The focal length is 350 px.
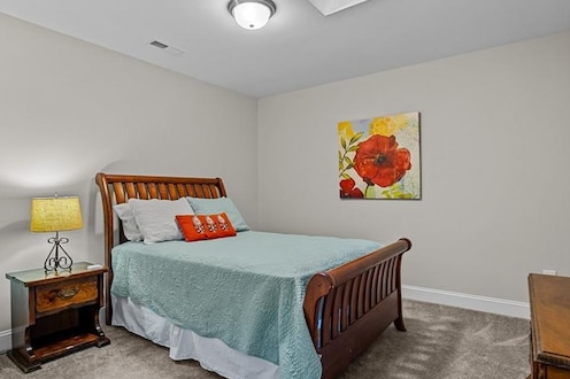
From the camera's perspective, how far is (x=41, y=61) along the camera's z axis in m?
2.74

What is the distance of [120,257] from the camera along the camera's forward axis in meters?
2.82

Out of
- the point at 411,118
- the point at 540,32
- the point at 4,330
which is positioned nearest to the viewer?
the point at 4,330

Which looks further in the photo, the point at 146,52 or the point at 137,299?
the point at 146,52

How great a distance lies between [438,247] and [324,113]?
79.2 inches

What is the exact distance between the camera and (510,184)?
3.34 metres

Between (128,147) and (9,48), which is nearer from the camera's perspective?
(9,48)

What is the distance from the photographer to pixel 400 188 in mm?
3877

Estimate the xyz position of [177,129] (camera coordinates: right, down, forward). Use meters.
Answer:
(-1.21, -0.67, 3.89)

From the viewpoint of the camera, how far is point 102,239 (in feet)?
10.4

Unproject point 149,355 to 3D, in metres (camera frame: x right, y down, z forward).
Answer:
(-0.96, 1.17, 2.45)

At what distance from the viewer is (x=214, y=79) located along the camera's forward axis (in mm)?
4176

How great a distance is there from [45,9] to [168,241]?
1.97 metres

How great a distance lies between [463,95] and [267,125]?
245 cm

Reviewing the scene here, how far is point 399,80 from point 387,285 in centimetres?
226

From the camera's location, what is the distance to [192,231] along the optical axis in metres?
3.04

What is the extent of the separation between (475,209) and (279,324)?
2.57 meters

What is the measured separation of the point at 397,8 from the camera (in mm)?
2626

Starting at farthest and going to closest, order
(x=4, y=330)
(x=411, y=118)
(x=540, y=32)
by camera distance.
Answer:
(x=411, y=118), (x=540, y=32), (x=4, y=330)

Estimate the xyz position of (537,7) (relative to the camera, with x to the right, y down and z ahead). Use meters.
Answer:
(1.82, -1.32, 2.67)

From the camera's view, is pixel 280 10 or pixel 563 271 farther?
pixel 563 271

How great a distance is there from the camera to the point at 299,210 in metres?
4.64

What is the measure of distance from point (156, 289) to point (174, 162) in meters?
1.74
